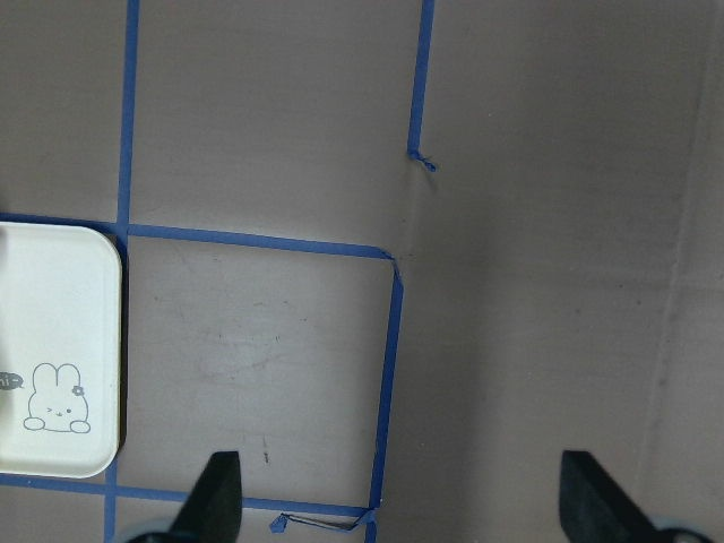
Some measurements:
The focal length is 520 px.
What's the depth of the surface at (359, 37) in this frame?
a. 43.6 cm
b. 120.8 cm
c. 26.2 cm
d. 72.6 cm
a. 43.6 cm
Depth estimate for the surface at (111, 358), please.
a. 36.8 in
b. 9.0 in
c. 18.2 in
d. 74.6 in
c. 18.2 in
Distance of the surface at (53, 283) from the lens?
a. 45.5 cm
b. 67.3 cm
a. 45.5 cm
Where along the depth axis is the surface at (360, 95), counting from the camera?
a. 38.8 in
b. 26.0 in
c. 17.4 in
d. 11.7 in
c. 17.4 in
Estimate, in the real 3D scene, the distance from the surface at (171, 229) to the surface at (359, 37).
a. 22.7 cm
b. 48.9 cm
a. 22.7 cm
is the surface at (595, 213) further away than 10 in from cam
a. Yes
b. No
a. Yes
